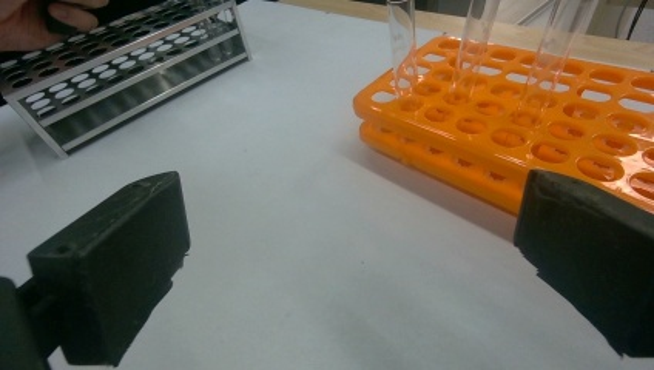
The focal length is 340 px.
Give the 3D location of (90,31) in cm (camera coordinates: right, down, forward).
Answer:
(-27.4, -17.7, 38.5)

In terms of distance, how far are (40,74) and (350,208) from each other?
0.32 meters

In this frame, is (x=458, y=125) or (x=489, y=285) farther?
(x=458, y=125)

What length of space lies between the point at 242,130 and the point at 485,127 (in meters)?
0.22

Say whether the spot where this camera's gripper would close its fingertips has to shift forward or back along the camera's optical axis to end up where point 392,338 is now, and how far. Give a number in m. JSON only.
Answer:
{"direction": "forward", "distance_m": 0.060}

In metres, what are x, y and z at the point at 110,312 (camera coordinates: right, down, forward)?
(-0.039, 0.023, 0.061)

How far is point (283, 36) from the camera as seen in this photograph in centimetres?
47.9

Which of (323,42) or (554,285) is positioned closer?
(554,285)

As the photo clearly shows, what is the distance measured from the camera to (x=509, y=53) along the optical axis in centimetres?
25.9

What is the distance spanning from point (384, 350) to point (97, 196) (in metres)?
0.27

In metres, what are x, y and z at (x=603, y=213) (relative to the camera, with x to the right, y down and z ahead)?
(0.053, 0.006, 0.063)

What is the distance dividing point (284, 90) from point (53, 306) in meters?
0.34

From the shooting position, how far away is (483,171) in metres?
0.21

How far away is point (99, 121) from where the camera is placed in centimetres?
34.9

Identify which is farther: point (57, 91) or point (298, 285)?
point (57, 91)

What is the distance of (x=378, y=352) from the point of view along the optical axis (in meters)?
0.17

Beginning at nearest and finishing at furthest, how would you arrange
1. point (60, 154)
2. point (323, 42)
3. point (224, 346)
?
1. point (224, 346)
2. point (60, 154)
3. point (323, 42)

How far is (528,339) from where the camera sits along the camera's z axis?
0.16 meters

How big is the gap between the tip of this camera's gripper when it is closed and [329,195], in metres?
0.14

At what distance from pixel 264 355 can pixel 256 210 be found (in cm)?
10.4

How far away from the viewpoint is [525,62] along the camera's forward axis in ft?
0.83

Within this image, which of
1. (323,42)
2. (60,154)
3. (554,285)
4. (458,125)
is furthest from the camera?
(323,42)

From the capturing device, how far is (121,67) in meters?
0.37

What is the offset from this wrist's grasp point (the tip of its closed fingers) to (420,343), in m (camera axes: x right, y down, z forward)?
(0.039, 0.074, 0.057)

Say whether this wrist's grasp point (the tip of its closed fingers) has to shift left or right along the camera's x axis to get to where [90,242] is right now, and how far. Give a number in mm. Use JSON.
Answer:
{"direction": "left", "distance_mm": 49}

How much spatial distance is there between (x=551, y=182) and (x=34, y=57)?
0.47 meters

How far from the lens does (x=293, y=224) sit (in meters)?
0.24
